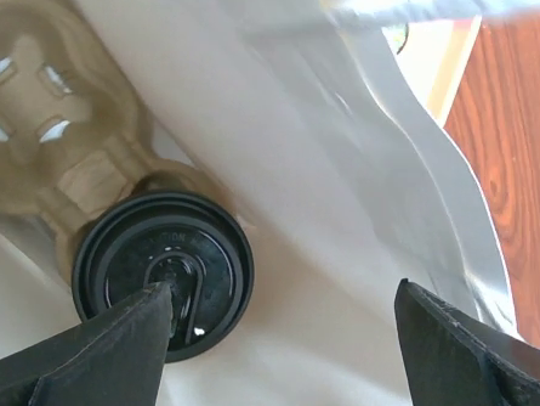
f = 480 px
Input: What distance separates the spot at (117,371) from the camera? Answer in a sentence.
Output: The spot at (117,371) appears at a camera distance of 102 mm.
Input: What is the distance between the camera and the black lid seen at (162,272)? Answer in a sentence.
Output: Along the camera's viewing axis, the black lid seen at (162,272) is 239 mm out.
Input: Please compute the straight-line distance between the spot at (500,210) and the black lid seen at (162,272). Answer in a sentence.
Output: The segment joining the spot at (500,210) and the black lid seen at (162,272) has a length of 411 mm.
